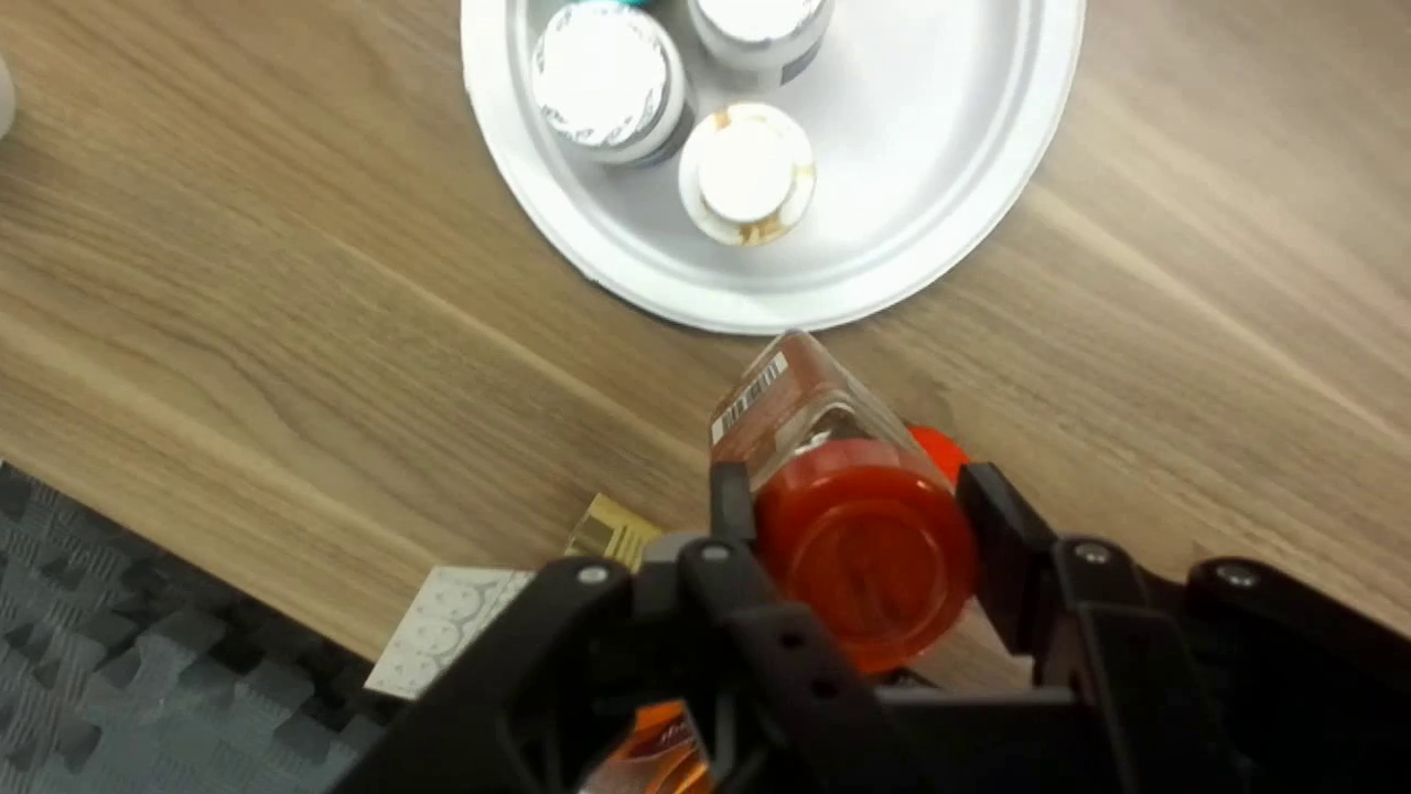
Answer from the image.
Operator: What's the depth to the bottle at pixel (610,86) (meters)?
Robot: 0.232 metres.
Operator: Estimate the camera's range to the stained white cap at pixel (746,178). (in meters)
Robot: 0.225 metres.
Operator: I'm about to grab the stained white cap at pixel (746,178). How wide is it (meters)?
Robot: 0.041 metres.
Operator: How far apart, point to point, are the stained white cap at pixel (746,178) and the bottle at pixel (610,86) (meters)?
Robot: 0.048 metres.
